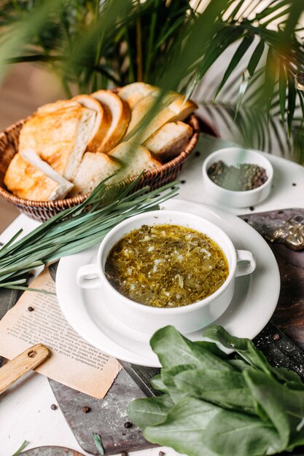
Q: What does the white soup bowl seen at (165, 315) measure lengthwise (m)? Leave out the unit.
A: 0.17
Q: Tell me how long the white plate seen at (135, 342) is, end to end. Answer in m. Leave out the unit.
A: 0.21
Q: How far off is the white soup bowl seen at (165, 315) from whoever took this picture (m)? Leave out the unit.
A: 0.62
